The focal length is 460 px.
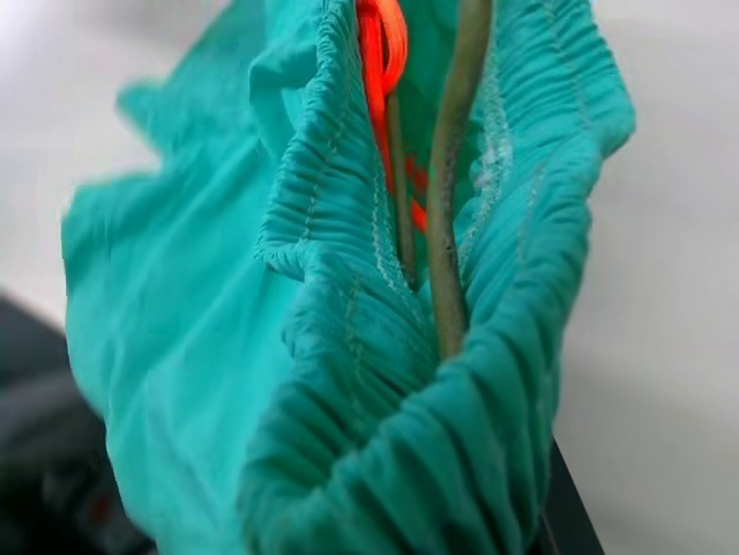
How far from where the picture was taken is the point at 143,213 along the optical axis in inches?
9.05

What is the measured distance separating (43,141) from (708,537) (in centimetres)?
42.4

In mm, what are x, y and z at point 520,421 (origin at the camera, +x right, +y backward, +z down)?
(23, -67, 21)

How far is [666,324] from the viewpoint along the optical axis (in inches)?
7.83

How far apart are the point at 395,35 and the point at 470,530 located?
102mm

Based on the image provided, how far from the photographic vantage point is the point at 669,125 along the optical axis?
0.233 meters

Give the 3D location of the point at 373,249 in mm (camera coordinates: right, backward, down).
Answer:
(2, -92, -6)

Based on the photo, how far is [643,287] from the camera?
0.676ft

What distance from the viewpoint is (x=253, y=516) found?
0.067 metres

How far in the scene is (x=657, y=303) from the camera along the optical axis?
0.203 metres

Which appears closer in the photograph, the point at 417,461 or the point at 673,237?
the point at 417,461

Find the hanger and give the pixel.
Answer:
(442, 199)

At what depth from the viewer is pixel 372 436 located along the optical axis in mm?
73

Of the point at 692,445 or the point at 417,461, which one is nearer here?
the point at 417,461

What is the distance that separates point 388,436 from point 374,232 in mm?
44

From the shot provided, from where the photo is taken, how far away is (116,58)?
32.2cm

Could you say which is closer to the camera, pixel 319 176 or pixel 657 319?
pixel 319 176

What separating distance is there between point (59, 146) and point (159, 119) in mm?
112
